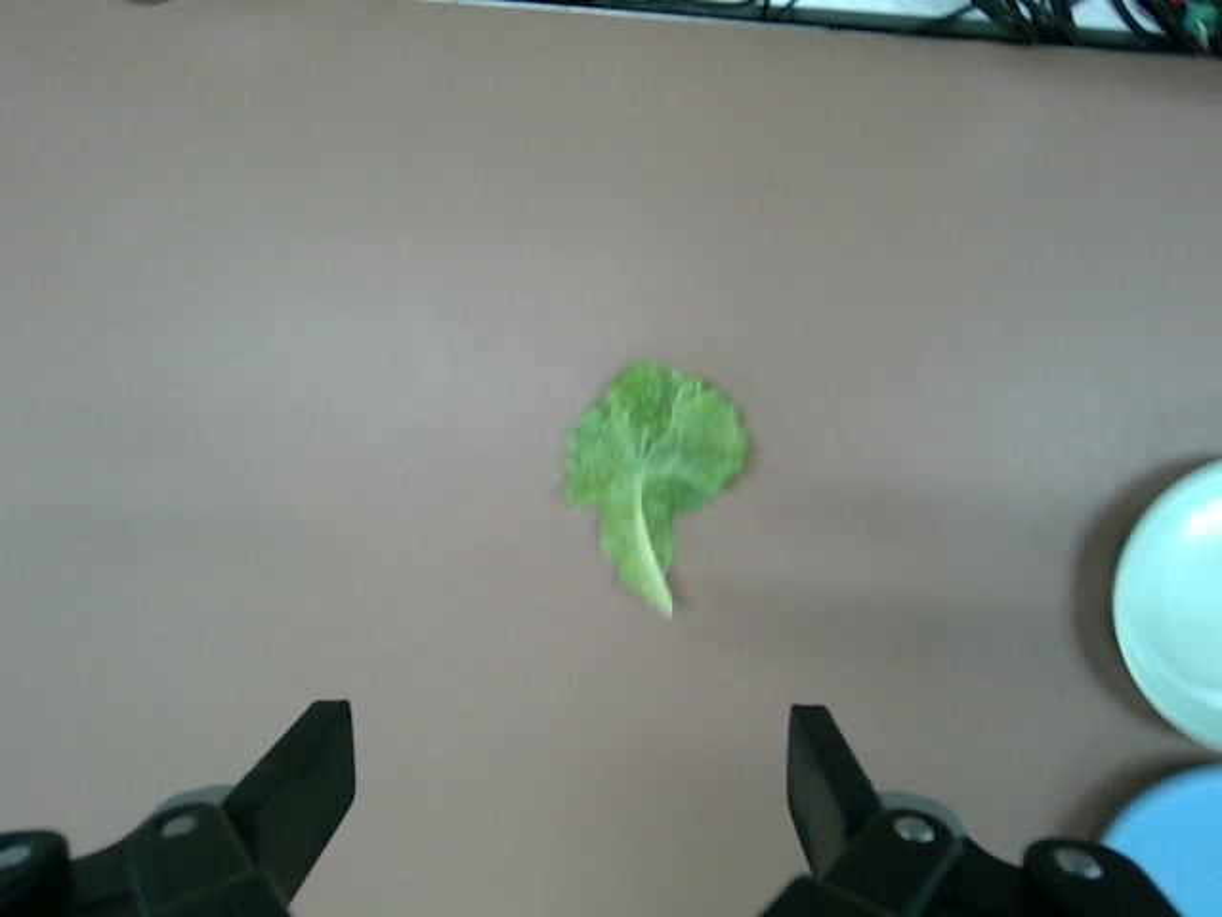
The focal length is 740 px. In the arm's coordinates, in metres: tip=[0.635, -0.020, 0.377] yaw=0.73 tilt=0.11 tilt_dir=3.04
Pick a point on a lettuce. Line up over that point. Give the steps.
Lettuce: at (655, 449)
Spot straight below the gripper: (642, 551)
Error right in the picture ~ 0.010 m
Error up in the picture ~ 0.071 m
Picture right, in the arm's axes = (cos(yaw), sin(yaw)) = (cos(0.73), sin(0.73)) = (0.745, 0.667)
Picture up, in the arm's axes = (-sin(yaw), cos(yaw)) = (-0.667, 0.745)
Move = error right * picture right + error up * picture up = 0.010 * (0.745, 0.667) + 0.071 * (-0.667, 0.745) = (-0.040, 0.060) m
Goal = tip + move = (0.635, -0.020) + (-0.040, 0.060) = (0.595, 0.040) m
Length of the move = sqrt((-0.040)**2 + 0.060**2) = 0.072 m
Lined up already (within 0.02 m)? 0.072 >= 0.02, so no
